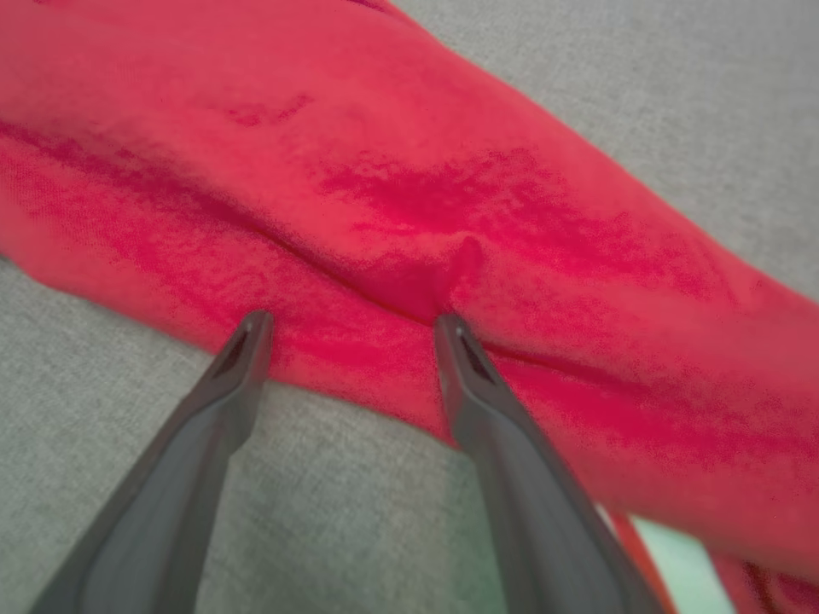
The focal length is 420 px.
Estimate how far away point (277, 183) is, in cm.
10.5
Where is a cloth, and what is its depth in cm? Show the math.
Location: (411, 212)
Endpoints: (358, 404), (503, 82)
Size in the image = √((503 - 358)² + (404 - 82)²) = 353 px
Real size ≈ 9.0 cm
Depth = focal length × real size / size in the image = 420 × 9.0 / 353 = 10.7 cm
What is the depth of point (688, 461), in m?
0.086
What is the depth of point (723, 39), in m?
0.158
